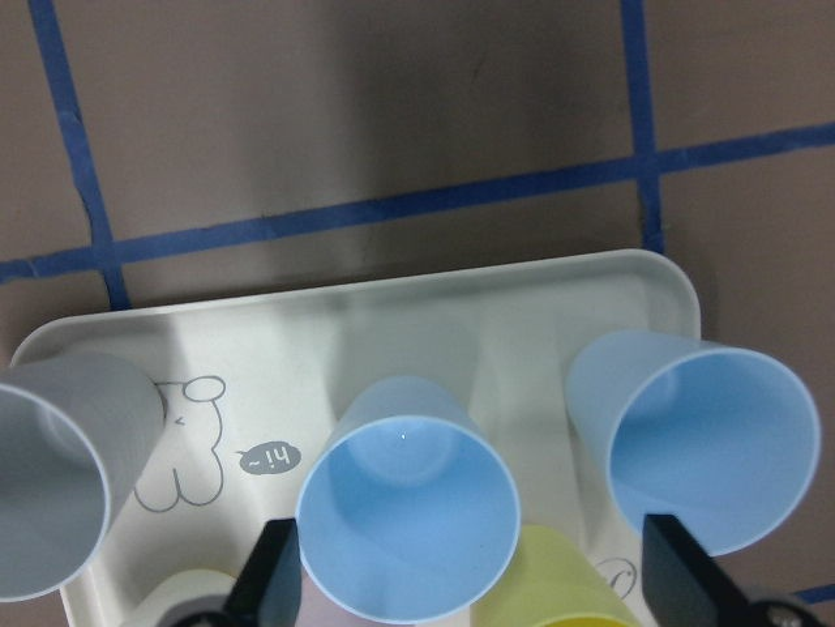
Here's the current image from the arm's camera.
1. The cup at pixel (424, 521), relative to the gripper: left side or right side? Answer in a sentence.
With respect to the fingers, the cup at pixel (424, 521) is located on the left.
2. So how far away from us is the cup at pixel (424, 521) in this picture? I need it in meters. Answer in a sentence.
From where the picture was taken, the cup at pixel (424, 521) is about 0.252m away.
